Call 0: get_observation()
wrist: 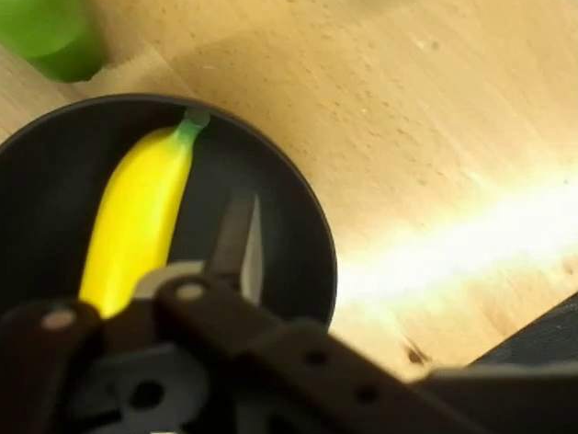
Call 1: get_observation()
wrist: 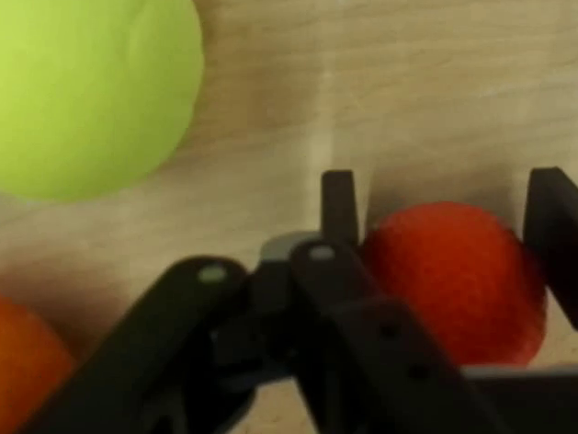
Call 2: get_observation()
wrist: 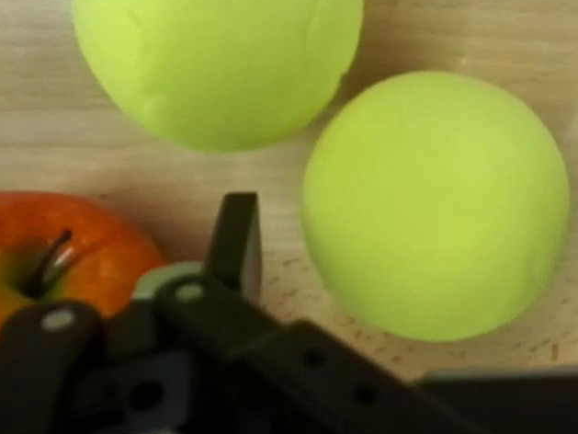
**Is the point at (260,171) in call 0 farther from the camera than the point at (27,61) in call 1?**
yep

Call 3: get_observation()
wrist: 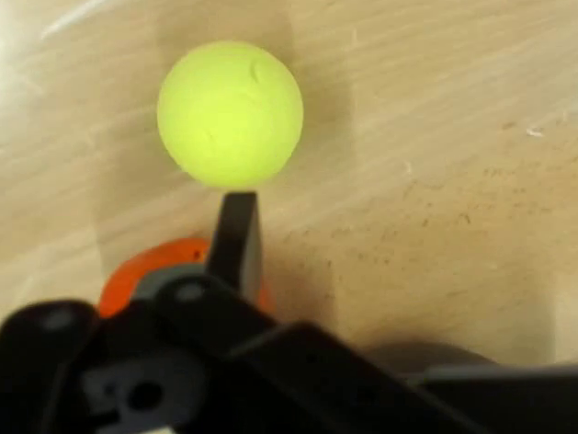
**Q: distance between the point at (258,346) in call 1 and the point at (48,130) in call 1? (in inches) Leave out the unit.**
2.2

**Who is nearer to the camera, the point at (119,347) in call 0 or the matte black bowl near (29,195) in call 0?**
point at (119,347) in call 0

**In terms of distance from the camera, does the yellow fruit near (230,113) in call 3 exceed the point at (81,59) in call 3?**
nope

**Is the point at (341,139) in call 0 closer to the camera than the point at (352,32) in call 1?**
nope

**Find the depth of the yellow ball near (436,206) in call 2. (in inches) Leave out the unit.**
5.1

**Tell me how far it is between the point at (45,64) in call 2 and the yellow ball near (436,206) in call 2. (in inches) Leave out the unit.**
5.1

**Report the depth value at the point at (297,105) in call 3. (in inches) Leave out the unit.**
10.5

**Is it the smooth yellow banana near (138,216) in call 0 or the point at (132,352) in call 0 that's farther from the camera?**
smooth yellow banana near (138,216) in call 0

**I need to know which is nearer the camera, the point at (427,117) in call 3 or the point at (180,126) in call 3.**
point at (180,126) in call 3

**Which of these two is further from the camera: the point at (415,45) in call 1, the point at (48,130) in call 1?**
point at (415,45) in call 1

